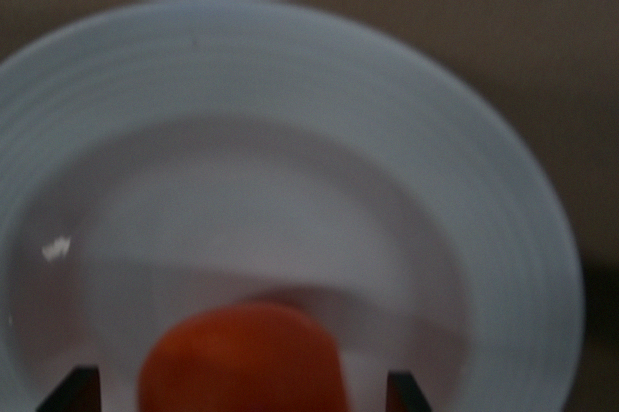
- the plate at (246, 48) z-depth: 0.12 m.
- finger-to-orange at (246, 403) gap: 0.03 m.
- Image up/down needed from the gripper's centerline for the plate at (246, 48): Up.
